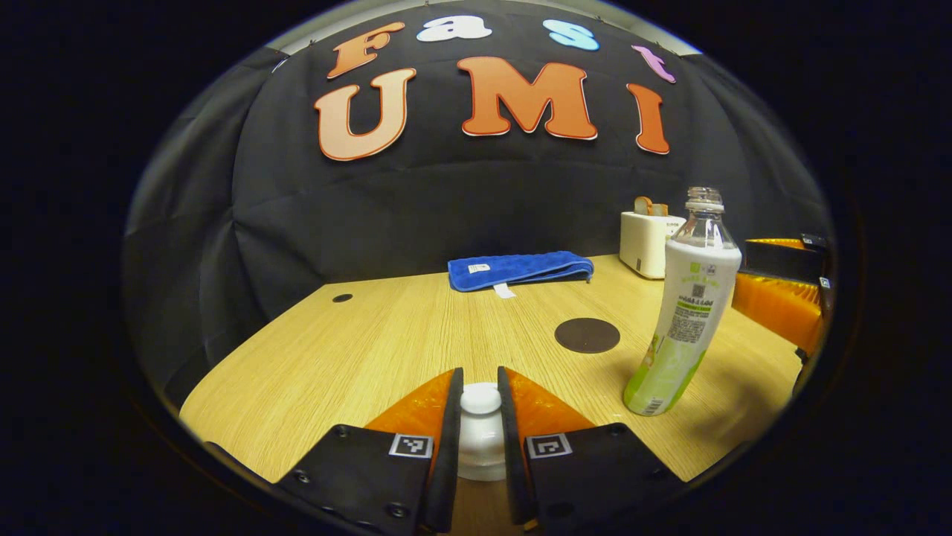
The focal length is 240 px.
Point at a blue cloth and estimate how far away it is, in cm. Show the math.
Position in the image: (477, 272)
Opposite edges: (449, 276), (591, 262)
Apparent size = √((591 − 449)² + (276 − 262)²) = 143 px
Actual size ≈ 36.6 cm
Distance = focal length × actual size ÷ apparent size = 240 × 36.6 ÷ 143 = 61.4 cm
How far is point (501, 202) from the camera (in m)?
0.611
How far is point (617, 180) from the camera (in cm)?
53.0
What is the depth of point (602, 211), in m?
0.585
